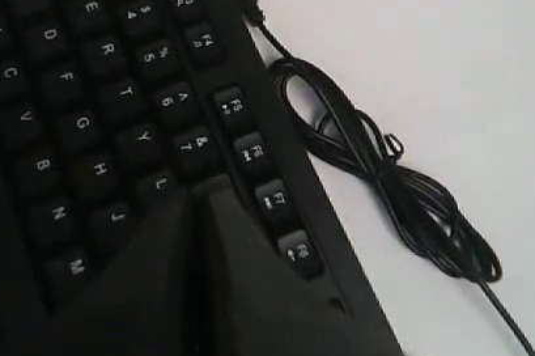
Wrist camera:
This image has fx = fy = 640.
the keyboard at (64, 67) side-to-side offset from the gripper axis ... left by 47 millimeters
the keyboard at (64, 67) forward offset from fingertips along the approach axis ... 132 millimeters
